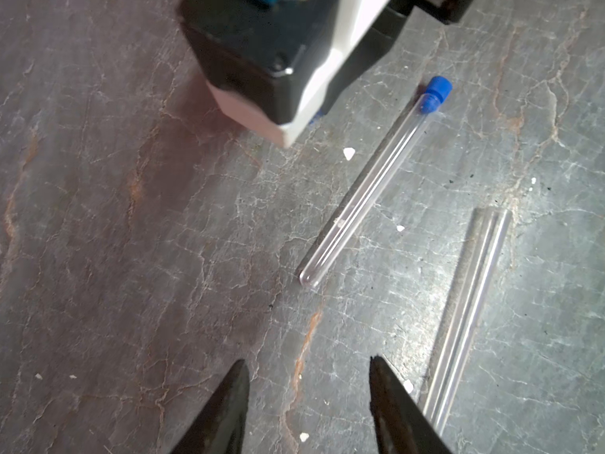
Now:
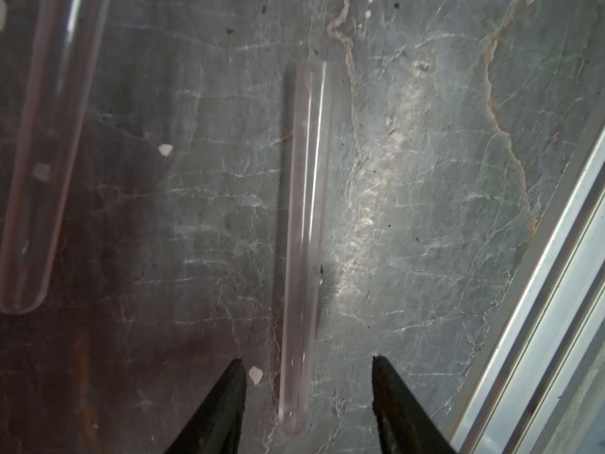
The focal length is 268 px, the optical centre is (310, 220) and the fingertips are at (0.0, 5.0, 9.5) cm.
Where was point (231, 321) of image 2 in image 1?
[403, 341]
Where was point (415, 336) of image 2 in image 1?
[533, 410]
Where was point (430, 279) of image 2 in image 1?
[552, 367]
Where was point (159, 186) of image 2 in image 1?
[390, 245]
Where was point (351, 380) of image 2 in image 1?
[476, 425]
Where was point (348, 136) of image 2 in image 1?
[506, 249]
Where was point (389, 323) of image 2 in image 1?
[514, 389]
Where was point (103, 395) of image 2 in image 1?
[313, 358]
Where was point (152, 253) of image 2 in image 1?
[373, 280]
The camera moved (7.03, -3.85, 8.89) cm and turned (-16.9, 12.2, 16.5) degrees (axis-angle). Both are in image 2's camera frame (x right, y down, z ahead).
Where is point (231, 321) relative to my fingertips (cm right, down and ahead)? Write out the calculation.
Match in image 1: (403, 341)
Lens distortion: small
With the camera's turn undone = (403, 341) rotated by (16.9, -12.2, -16.5) degrees = (355, 232)
Shift in x = 355 − 231 = 124 px
Pixels from centre = 355 − 310 = 45 px
Depth = (focal length × move right − pixels from centre × move ahead) / shift = (268 × 7.03 − 45 × 8.89) / 124 = (1884.04 − 400.05) / 124 = 1483.99 / 124 = 12.0 cm
Right of the camera ≈ -3.5 cm
Down from the camera ≈ 4.2 cm
From the fingertips = (right, down, depth) − fingertips = (-3.5, 4.2, 12.0) − (0.0, 5.0, 9.5) = (-3.5, -0.8, 2.5) cm
Between the fingers? no
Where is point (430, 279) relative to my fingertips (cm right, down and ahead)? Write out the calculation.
Match in image 1: (552, 367)
Lens distortion: small, but non-square pixels can throw off triangulation
Depth ≈ 13.2 cm
Right of the camera ≈ 5.9 cm
Down from the camera ≈ 2.7 cm
From the fingertips = (right, down, depth) − fingertips = (5.9, 2.7, 13.2) − (0.0, 5.0, 9.5) = (5.9, -2.3, 3.7) cm
Between the fingers? no
